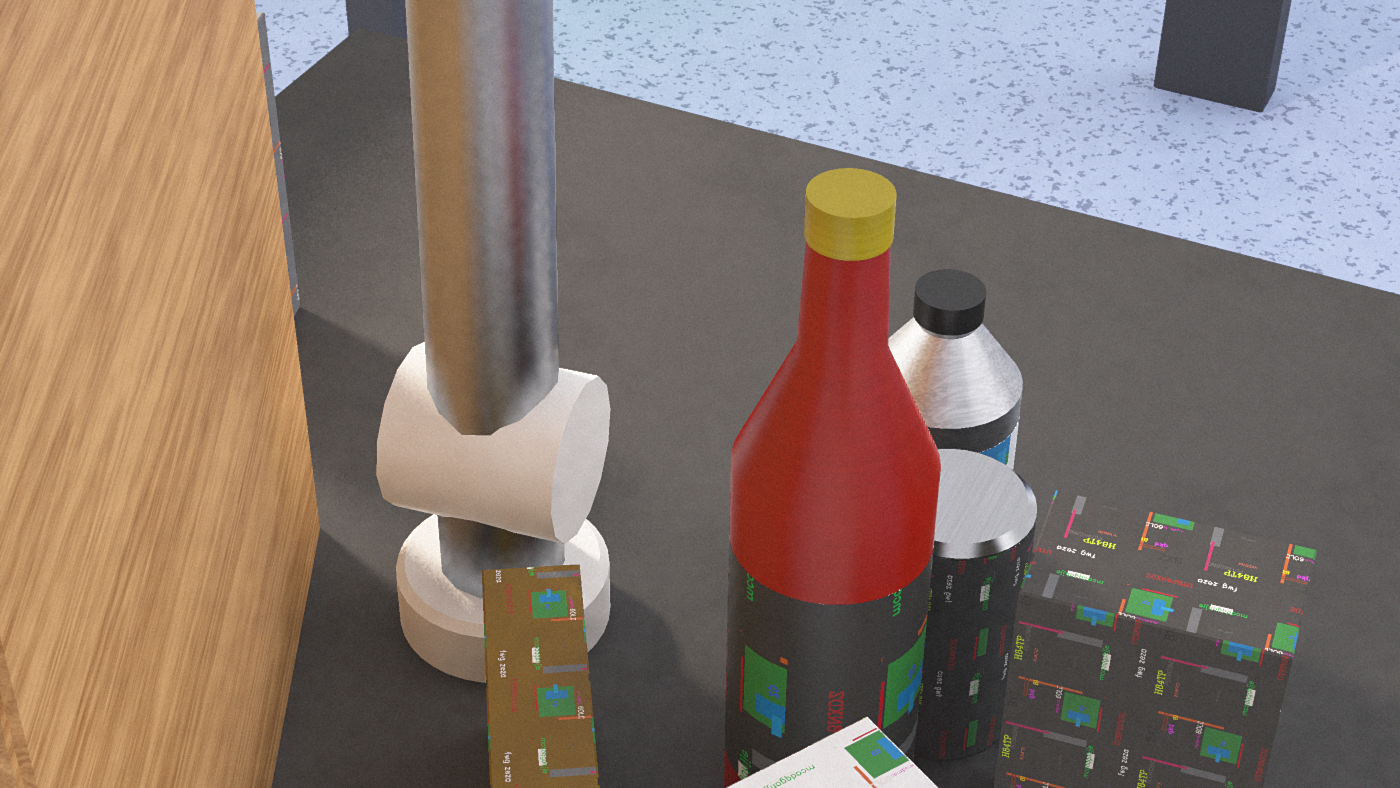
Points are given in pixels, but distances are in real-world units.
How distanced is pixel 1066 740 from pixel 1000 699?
99mm

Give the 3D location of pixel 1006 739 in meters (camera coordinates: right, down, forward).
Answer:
(0.115, 0.130, 0.873)

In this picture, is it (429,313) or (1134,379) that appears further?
(1134,379)

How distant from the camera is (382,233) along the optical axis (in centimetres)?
128.0

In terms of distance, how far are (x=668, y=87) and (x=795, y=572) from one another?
206.6 centimetres

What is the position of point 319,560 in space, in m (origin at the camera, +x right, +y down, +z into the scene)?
(-0.175, 0.077, 1.070)

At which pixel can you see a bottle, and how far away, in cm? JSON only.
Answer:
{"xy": [831, 507], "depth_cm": 80.7}

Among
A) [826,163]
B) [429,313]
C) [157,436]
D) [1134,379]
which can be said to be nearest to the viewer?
[157,436]

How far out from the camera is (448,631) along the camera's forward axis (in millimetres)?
990

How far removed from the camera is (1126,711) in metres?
0.84

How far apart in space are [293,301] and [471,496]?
30.1 centimetres

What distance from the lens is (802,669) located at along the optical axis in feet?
2.80

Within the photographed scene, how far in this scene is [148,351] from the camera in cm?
73.5

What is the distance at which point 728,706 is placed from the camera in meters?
0.91

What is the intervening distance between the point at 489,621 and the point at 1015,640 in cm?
20.7

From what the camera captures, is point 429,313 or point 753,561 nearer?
point 753,561

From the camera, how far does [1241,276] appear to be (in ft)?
4.12

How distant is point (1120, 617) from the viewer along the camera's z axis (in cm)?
81.8
